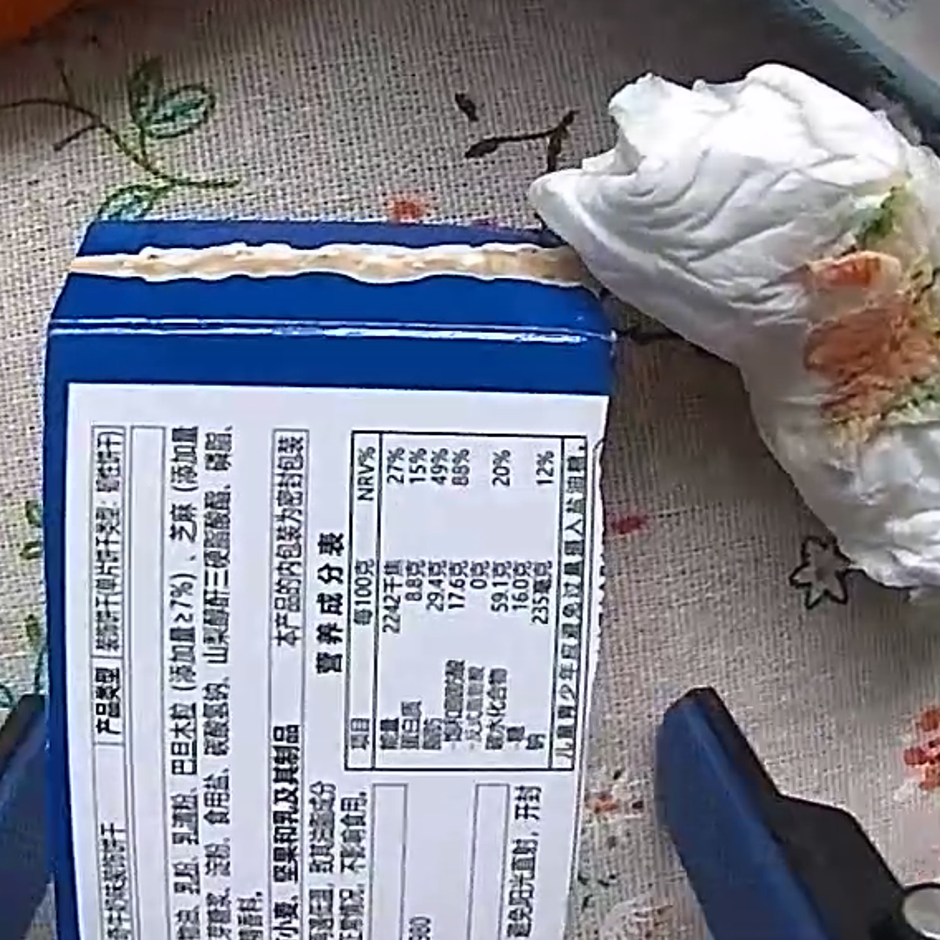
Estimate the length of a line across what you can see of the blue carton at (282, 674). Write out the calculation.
Physical size ≈ 5.4 cm
Endpoints: (52, 667), (589, 685)
Apparent size = √((589 − 52)² + (685 − 667)²) = 537 px
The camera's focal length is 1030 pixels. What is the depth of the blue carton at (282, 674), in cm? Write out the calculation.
Distance = focal length × physical size / apparent size = 1030 × 5.4 / 537 = 10.4 cm
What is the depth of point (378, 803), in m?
0.099
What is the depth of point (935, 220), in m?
0.085
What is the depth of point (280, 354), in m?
0.098
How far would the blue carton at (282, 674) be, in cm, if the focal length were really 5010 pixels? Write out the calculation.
Distance = focal length × physical size / apparent size = 5010 × 5.4 / 537 = 50.4 cm
